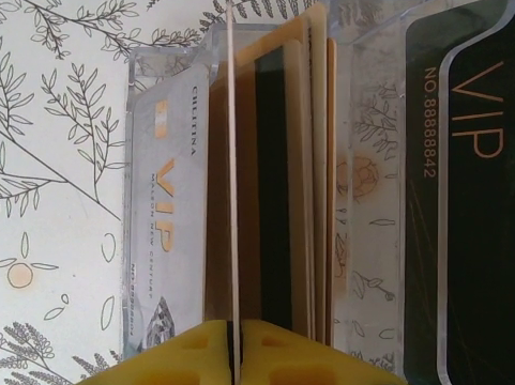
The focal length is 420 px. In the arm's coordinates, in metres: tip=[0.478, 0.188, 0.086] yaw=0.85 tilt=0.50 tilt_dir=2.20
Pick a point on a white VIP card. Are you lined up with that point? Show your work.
White VIP card: at (168, 215)
Going straight down, the gripper lands at: (211, 284)
Offset right in the picture: about -0.015 m
Offset up in the picture: about 0.028 m
Picture right, in the arm's axes = (cos(yaw), sin(yaw)) = (cos(0.85), sin(0.85)) = (0.660, 0.751)
Picture up, in the arm's axes = (-sin(yaw), cos(yaw)) = (-0.751, 0.660)
Move = offset right * picture right + offset up * picture up = -0.015 * (0.660, 0.751) + 0.028 * (-0.751, 0.660) = (-0.031, 0.007) m
Target = tip + move = (0.478, 0.188) + (-0.031, 0.007) = (0.447, 0.195) m
Length of the move = sqrt((-0.031)^2 + 0.007^2) = 0.032 m
Lined up (within 0.02 m)? 0.032 >= 0.02, so no
